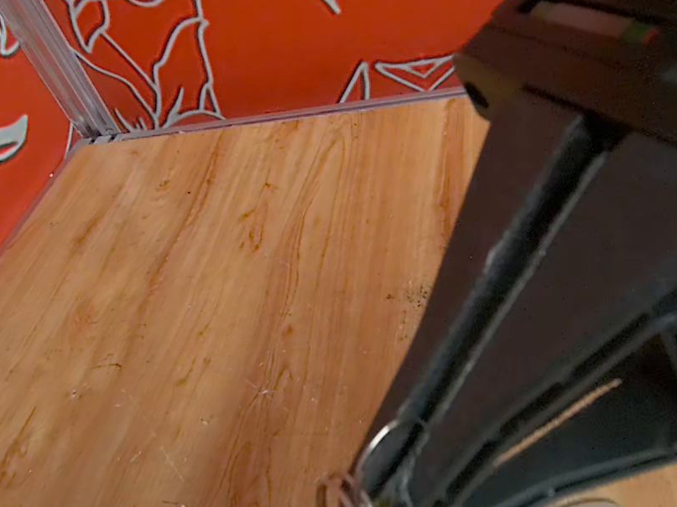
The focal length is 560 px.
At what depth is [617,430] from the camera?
0.354 feet

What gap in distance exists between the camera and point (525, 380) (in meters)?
0.09

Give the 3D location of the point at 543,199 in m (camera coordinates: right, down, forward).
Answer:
(0.034, -0.009, 0.092)

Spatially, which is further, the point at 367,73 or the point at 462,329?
the point at 367,73

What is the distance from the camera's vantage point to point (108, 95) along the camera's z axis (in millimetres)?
740

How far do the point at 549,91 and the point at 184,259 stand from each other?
44.5 centimetres

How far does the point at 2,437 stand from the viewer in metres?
0.43

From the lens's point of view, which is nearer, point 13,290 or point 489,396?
point 489,396

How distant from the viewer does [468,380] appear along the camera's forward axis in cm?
9.2

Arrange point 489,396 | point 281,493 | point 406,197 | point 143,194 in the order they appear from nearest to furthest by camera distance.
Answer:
point 489,396, point 281,493, point 406,197, point 143,194

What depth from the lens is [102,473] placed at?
0.39 meters

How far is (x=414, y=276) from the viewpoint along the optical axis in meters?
0.42

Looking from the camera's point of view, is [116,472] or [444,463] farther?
[116,472]

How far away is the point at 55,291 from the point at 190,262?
13.3cm

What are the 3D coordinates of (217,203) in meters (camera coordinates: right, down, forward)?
(-0.115, -0.047, 0.548)

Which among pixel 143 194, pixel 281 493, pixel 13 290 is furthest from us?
pixel 143 194

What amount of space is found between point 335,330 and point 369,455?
313 millimetres

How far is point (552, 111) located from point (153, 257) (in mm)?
474

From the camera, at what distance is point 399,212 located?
473 millimetres

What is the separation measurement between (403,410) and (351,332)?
309mm

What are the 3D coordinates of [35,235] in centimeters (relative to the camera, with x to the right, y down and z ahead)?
(-31.3, -2.0, 59.8)

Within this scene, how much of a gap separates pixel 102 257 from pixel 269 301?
0.641 feet

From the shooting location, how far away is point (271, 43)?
647 mm
